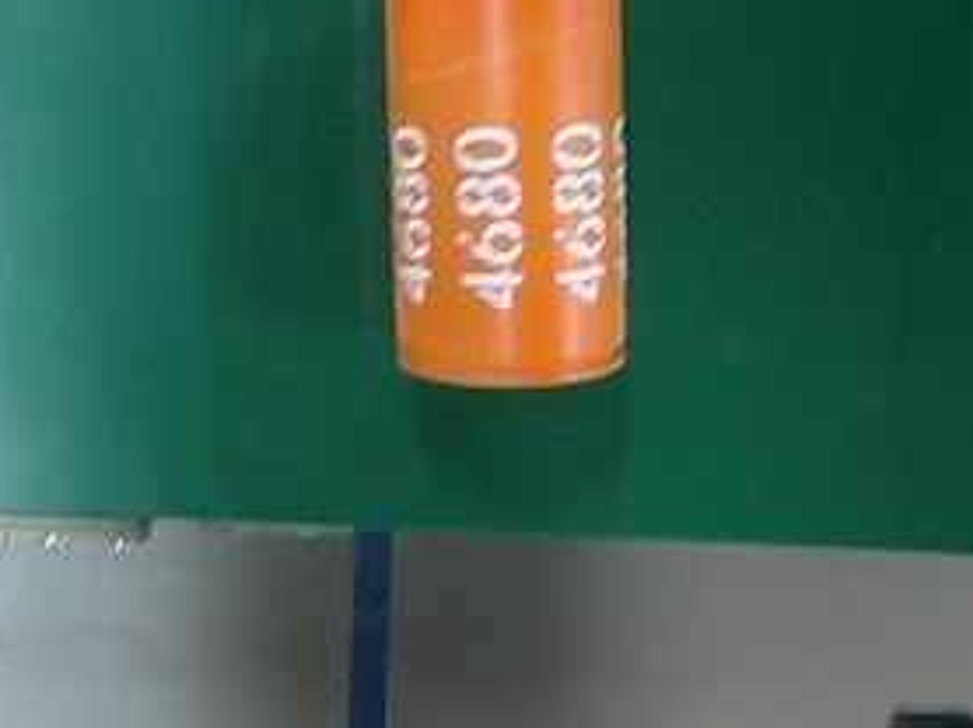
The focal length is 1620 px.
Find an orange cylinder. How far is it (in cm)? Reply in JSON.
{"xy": [509, 183], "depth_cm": 31.2}
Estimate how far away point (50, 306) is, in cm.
34.2
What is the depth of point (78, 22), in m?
0.338
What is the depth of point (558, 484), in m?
0.350
